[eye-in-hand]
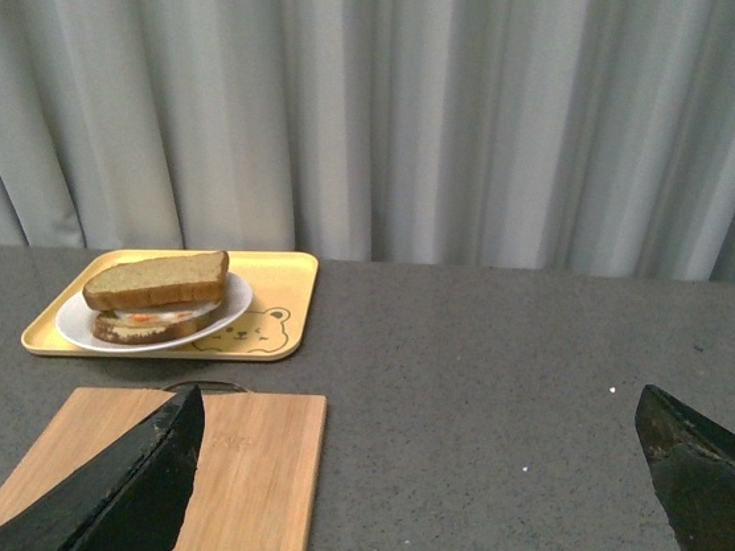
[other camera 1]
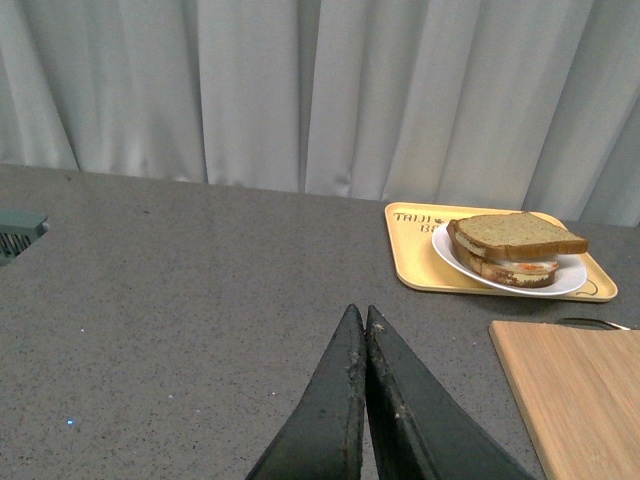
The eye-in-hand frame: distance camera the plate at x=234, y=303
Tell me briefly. About 576 mm from the camera.
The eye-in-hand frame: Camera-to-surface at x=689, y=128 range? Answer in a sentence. I'd say 653 mm.
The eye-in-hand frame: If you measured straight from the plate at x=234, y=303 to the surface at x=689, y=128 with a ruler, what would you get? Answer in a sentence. I get 592 mm.
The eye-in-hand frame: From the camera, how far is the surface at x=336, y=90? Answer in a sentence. It's about 642 mm away.
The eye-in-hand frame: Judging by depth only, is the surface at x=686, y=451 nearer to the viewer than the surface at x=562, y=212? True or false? true
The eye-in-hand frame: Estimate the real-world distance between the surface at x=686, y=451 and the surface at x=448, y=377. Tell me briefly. Straight line: 456 mm.
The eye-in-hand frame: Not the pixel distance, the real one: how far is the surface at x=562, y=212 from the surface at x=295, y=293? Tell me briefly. approx 378 mm
